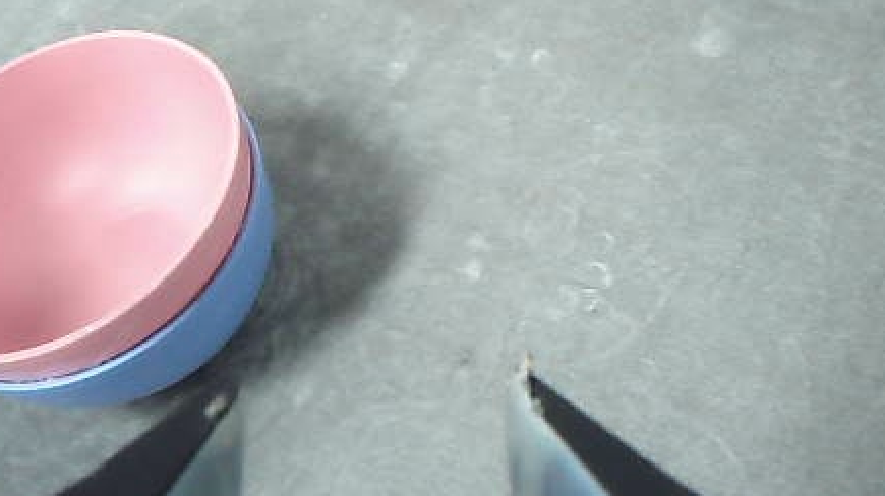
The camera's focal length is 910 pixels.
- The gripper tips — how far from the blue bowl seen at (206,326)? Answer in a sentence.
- The blue bowl seen at (206,326) is located 0.197 m from the end effector's fingertips.
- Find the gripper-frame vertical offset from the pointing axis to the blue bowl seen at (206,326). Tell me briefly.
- Go 0.080 m down.
